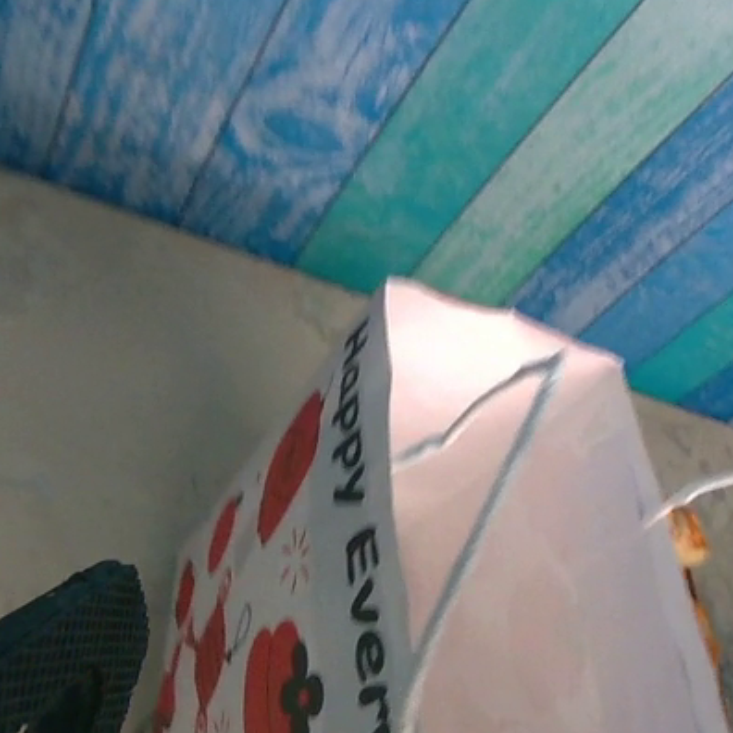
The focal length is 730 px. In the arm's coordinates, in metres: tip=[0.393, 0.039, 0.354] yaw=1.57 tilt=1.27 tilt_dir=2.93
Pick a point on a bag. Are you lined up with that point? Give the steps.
Bag: at (569, 674)
Spot straight below the gripper: below the image
Gap right in the image ≈ 0.150 m
Gap up in the image ≈ 0.054 m
Image right, in the arm's axes = (cos(yaw), sin(yaw)) = (cos(1.57), sin(1.57)) = (0.001, 1.000)
Image up, in the arm's axes = (-sin(yaw), cos(yaw)) = (-1.000, 0.001)
Move = gap right · image right + gap up · image up = 0.150 · (0.001, 1.000) + 0.054 · (-1.000, 0.001) = (-0.054, 0.150) m
Goal = tip + move = (0.393, 0.039) + (-0.054, 0.150) = (0.339, 0.189) m
Length of the move = √((-0.054)² + 0.150²) = 0.159 m
Lined up (within 0.02 m)? 0.159 ≥ 0.02, so no
